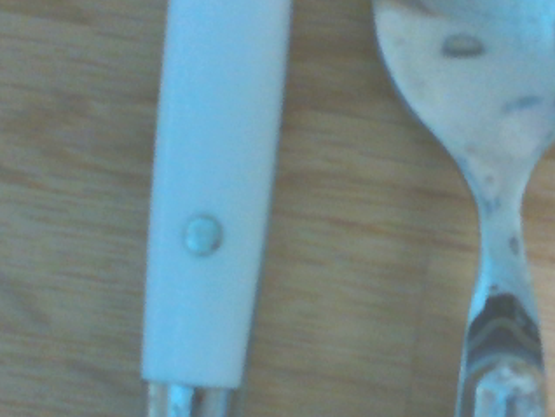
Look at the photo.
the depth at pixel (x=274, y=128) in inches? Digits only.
5.4

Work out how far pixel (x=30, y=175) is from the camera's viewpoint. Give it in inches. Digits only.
5.8

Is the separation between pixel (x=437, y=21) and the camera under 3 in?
no

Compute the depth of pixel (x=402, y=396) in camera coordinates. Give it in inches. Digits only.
5.8

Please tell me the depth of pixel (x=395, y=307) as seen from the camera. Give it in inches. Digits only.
5.8

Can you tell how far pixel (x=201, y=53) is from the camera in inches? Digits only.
5.3

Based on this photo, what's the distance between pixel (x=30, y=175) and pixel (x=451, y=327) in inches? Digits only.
2.5

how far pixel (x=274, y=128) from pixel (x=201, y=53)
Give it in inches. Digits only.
0.5

